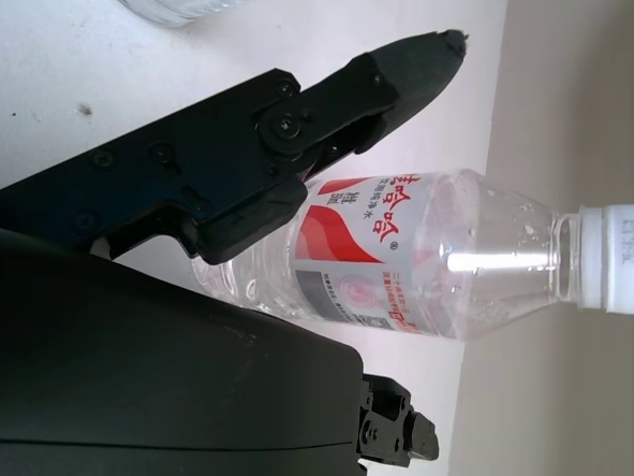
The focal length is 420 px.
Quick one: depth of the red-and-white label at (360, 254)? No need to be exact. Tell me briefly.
From where the picture was taken, the red-and-white label at (360, 254) is about 13 centimeters away.

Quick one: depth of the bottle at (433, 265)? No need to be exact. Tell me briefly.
From where the picture was taken, the bottle at (433, 265) is about 12 centimeters away.

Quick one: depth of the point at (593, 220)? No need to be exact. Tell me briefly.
From where the picture was taken, the point at (593, 220) is about 11 centimeters away.

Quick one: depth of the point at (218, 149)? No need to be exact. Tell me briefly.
From where the picture was taken, the point at (218, 149) is about 7 centimeters away.

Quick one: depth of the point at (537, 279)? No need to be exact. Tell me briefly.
From where the picture was taken, the point at (537, 279) is about 12 centimeters away.

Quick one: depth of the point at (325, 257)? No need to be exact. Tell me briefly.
From where the picture was taken, the point at (325, 257) is about 14 centimeters away.

